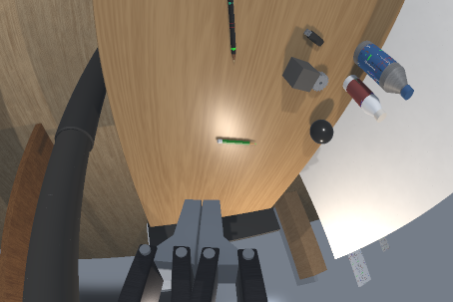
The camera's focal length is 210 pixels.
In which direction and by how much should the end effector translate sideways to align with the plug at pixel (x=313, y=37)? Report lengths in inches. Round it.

right 7 inches

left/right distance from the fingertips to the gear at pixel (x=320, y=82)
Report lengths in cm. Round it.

right 22 centimeters

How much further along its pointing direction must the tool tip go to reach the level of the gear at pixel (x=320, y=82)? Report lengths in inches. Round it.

about 14 inches

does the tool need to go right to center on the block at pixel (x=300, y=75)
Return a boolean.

true

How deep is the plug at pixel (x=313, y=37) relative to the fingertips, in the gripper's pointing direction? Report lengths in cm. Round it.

about 31 centimeters

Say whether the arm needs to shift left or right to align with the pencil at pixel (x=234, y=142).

right

